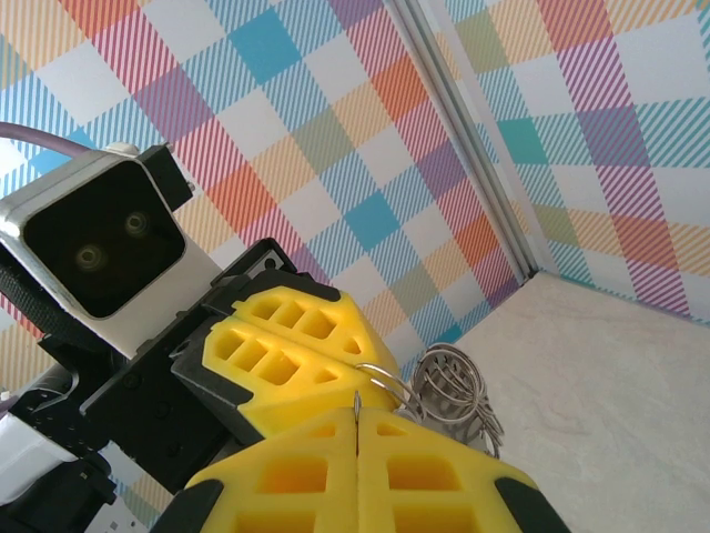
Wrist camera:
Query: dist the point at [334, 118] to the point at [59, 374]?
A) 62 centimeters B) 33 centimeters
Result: A
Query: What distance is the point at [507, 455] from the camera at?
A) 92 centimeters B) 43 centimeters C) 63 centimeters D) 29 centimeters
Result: C
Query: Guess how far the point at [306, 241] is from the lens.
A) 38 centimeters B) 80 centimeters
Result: B
